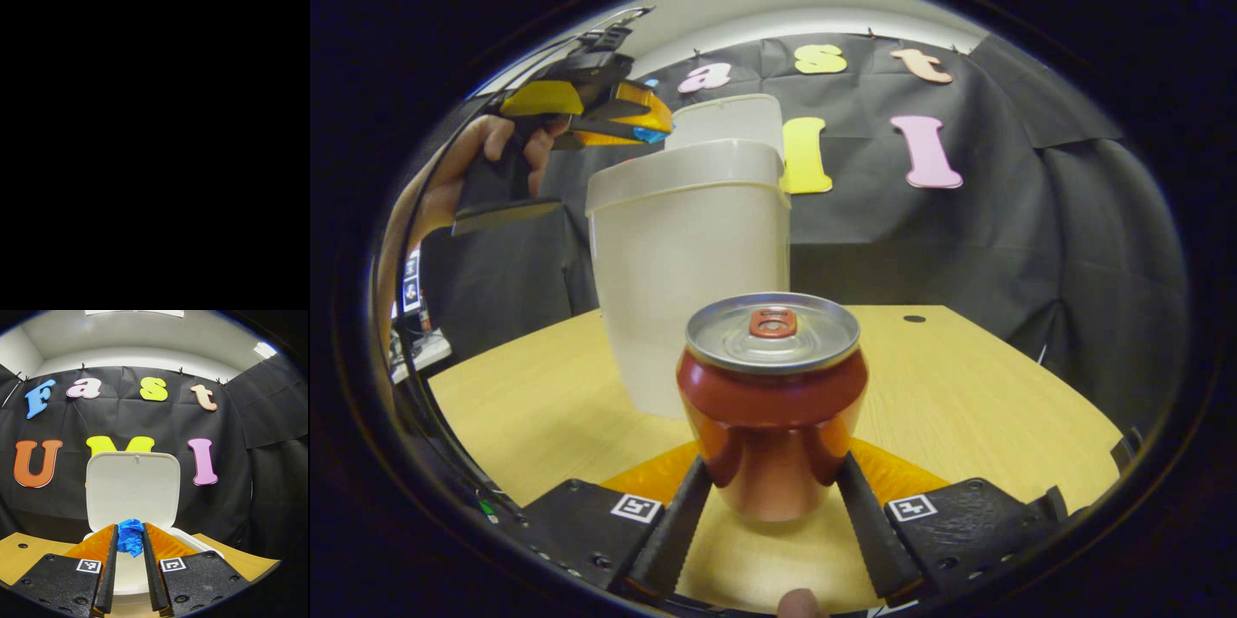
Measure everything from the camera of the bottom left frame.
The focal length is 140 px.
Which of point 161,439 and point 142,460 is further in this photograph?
point 161,439

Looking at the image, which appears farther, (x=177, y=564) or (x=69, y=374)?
(x=69, y=374)

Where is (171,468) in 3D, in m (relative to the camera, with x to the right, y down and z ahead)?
(0.034, 0.011, 0.268)

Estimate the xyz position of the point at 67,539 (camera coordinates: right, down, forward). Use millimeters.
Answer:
(-401, 420, 462)

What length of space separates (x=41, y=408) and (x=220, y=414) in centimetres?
111.9

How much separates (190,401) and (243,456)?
1.737 ft

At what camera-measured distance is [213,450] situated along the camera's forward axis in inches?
29.44

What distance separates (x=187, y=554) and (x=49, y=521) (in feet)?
2.21

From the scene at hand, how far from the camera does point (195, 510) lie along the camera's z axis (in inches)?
27.34

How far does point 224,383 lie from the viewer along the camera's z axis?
88.7cm

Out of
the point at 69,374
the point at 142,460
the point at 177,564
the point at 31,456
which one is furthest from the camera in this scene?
the point at 69,374

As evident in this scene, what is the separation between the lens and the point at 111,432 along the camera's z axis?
2.166ft

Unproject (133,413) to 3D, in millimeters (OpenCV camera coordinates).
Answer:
(-107, -327, 727)

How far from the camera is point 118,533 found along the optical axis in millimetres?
121

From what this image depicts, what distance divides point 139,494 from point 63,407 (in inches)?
28.54

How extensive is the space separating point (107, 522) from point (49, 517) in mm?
479

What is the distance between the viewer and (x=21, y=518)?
38.8cm

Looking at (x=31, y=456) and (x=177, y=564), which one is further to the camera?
(x=31, y=456)

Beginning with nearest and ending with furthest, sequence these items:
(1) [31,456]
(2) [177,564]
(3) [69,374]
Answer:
(2) [177,564] < (1) [31,456] < (3) [69,374]

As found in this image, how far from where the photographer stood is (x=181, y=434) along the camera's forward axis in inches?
30.34

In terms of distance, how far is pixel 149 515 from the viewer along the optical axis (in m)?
0.25

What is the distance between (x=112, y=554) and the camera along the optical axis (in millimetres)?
77

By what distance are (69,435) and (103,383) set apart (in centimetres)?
46.3
